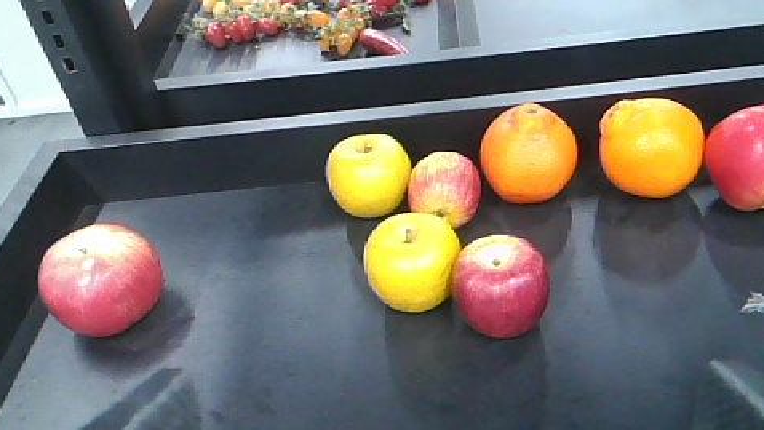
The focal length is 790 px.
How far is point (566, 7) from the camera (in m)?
1.060
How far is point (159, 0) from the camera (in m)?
1.068
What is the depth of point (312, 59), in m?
1.018
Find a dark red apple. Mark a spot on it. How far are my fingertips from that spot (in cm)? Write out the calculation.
Where the fingertips would meet: pixel (451, 416), depth ≈ 12.0 cm
Dark red apple: pixel (101, 274), depth ≈ 62.7 cm
Ahead = object depth - fingertip depth = 62.7 - 12.0 = 50.7 cm
Right of the fingertips ≈ -27.5 cm
Down from the fingertips ≈ 1.3 cm
Distance = √(ahead² + right² + down²) = √(50.7² + (-27.5)² + 1.3²) = 57.7 cm
